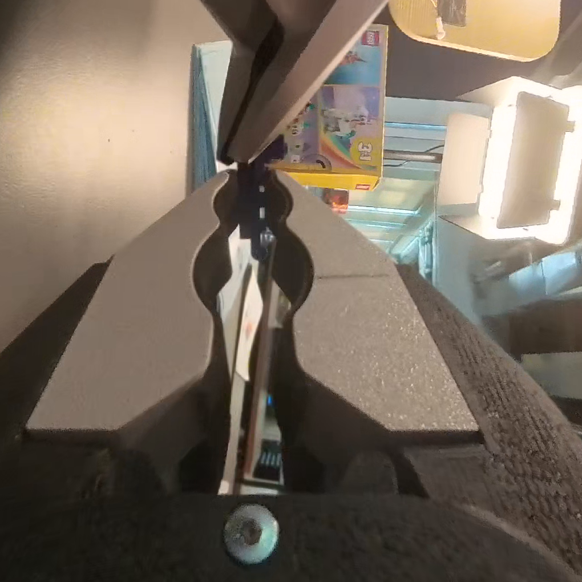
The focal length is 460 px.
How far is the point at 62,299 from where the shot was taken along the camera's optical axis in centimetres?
8.5

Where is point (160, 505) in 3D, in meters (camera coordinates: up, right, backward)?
(-0.023, -0.015, -0.056)

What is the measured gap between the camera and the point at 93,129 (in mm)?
131

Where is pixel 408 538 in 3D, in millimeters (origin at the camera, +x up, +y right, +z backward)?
(-25, 12, -56)

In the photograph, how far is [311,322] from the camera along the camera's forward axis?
84 mm

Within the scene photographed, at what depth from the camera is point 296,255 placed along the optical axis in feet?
0.329

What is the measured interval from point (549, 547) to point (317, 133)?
467 mm

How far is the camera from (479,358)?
8.0cm

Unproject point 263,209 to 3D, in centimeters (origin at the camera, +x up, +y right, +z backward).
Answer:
(2.6, -0.9, -13.2)

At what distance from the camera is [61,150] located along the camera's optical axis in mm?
115

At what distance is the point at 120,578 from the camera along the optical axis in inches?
2.02

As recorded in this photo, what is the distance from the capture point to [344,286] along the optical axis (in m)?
0.092

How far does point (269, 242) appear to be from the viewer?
136 millimetres
